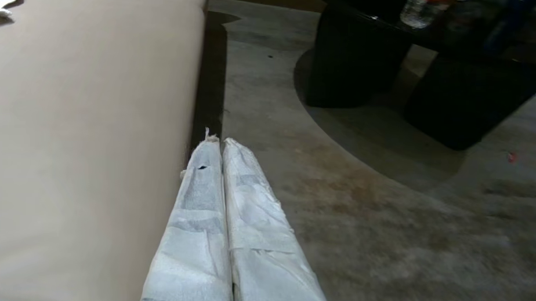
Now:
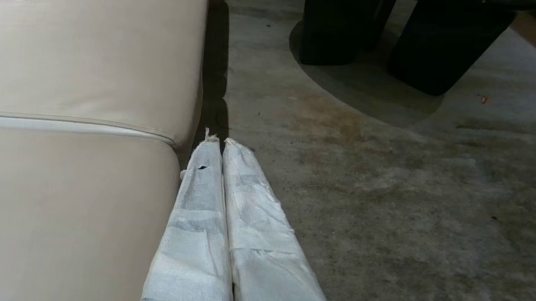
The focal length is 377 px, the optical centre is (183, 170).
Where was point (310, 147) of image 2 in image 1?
[317, 217]
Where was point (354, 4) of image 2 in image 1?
[371, 46]
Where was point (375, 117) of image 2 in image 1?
[391, 178]
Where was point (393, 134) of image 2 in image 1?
[412, 202]
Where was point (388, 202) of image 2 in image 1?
[410, 297]
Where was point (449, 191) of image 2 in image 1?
[481, 282]
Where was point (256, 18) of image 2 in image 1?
[257, 46]
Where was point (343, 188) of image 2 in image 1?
[356, 276]
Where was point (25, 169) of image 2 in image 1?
out of view
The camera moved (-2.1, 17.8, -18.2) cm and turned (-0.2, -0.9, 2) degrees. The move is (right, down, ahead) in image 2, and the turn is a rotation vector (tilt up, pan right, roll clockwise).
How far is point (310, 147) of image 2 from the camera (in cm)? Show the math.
In image 1: (317, 217)
Lens distortion: small
Corrected for the turn = (317, 217) rotated by (0.2, 0.9, -2) degrees = (325, 211)
Disparity in y = 211 - 147 = 64 px
Pixels from centre = 211 - 170 = 41 px
Depth = (focal length × move down - pixels from centre × move ahead) / disparity = (377 × 17.8 - 41 × (-18.2)) / 64 = (6710.6 - (-746.2)) / 64 = 7456.8 / 64 = 116.5 cm
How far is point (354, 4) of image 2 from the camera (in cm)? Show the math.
In image 1: (371, 46)
Lens distortion: small
Corrected for the turn = (371, 46) rotated by (0.2, 0.9, -2) degrees = (374, 37)
Disparity in y = 37 - 4 = 33 px
Pixels from centre = 37 - 170 = -133 px
Depth = (focal length × move down - pixels from centre × move ahead) / disparity = (377 × 17.8 - (-133) × (-18.2)) / 33 = (6710.6 - 2420.6) / 33 = 4290 / 33 = 130.0 cm
